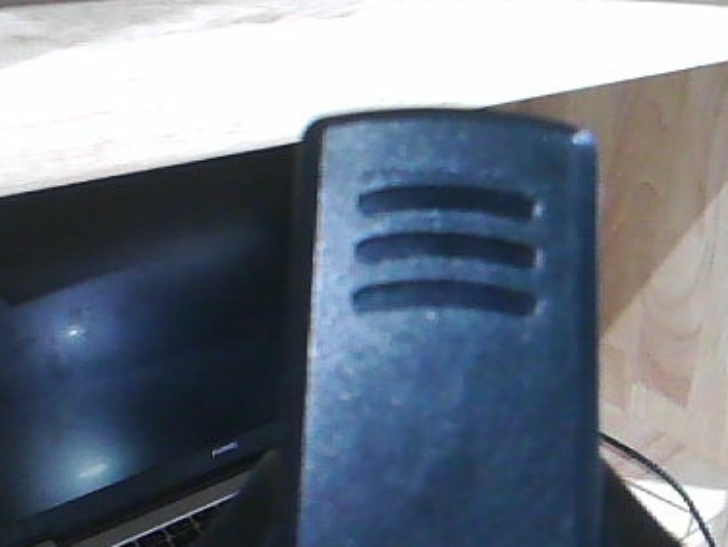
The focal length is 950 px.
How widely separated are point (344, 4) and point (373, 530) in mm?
438

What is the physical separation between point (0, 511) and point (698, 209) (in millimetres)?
484

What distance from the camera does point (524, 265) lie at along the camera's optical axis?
0.087 m

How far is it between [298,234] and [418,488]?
0.027 meters

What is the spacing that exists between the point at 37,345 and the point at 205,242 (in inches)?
4.64

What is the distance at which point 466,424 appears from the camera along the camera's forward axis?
0.276ft

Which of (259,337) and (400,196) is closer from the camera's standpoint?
(400,196)

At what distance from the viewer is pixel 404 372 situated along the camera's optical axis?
3.36 inches

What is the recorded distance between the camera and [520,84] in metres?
0.376

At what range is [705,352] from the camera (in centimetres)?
67.0

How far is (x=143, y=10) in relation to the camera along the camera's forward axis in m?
0.461

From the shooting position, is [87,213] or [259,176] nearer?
[87,213]

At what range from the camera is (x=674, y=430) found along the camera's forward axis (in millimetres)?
714

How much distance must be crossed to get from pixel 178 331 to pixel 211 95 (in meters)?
0.319

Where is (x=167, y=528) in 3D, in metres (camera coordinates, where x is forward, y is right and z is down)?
(0.597, -0.120, 0.157)

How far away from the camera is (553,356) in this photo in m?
0.085

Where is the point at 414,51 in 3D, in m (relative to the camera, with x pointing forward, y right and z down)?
(0.399, 0.021, -0.093)

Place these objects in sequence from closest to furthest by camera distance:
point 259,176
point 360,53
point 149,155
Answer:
point 149,155, point 360,53, point 259,176

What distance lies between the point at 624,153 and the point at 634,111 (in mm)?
33

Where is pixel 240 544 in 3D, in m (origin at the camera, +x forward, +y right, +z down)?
(0.086, -0.011, 0.024)

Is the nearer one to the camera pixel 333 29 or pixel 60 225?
pixel 333 29

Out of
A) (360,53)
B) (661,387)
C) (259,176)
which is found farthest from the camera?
(661,387)

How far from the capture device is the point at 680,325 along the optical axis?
683 millimetres
